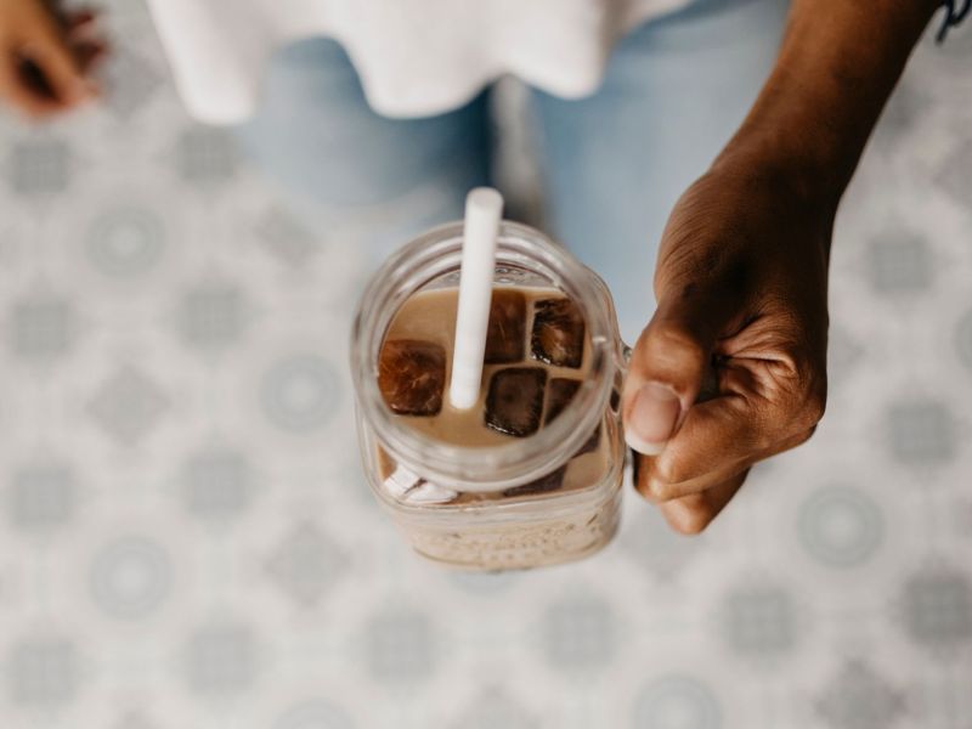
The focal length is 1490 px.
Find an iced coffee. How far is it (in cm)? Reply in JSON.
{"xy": [504, 425], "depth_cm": 39.6}
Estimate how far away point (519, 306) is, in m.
0.416
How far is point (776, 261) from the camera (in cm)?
43.4
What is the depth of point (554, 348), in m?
0.408
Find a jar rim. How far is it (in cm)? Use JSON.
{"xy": [514, 452], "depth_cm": 38.0}
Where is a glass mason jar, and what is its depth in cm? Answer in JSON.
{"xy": [514, 470], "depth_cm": 38.4}
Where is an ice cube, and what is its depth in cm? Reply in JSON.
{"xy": [412, 377], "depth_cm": 40.5}
